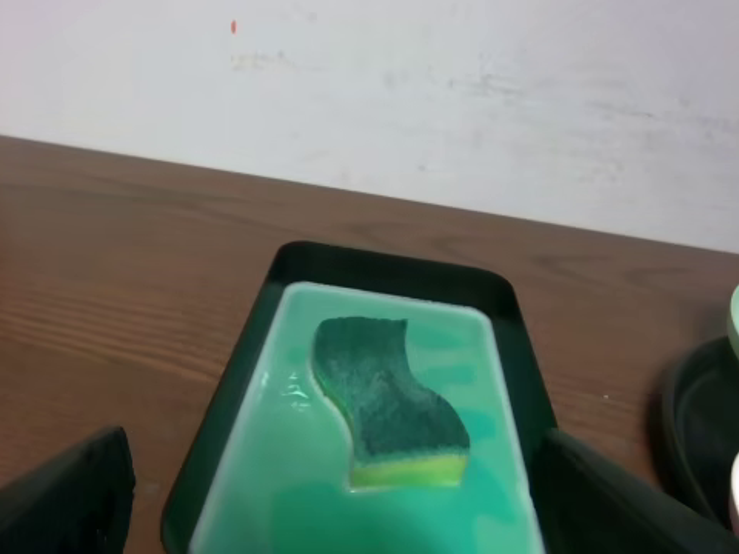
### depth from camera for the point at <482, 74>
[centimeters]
53.1cm

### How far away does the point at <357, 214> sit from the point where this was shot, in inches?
22.0in

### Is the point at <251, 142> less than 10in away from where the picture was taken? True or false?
false

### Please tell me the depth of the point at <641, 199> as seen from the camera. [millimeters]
589mm

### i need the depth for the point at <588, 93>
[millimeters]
534mm

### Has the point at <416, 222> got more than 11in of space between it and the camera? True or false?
true

